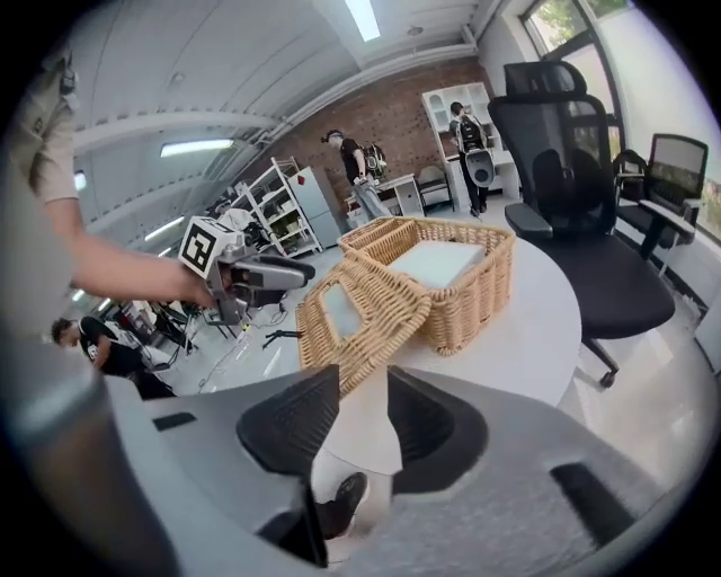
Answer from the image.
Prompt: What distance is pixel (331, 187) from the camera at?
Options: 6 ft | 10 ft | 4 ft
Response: 10 ft

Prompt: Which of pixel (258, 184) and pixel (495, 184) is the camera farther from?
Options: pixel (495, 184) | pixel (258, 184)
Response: pixel (258, 184)

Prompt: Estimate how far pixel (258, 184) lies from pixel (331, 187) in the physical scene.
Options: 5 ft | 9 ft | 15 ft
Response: 5 ft

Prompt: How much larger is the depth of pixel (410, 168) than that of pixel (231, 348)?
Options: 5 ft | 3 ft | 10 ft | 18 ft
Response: 3 ft

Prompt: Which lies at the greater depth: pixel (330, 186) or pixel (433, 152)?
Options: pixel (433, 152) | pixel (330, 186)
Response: pixel (330, 186)

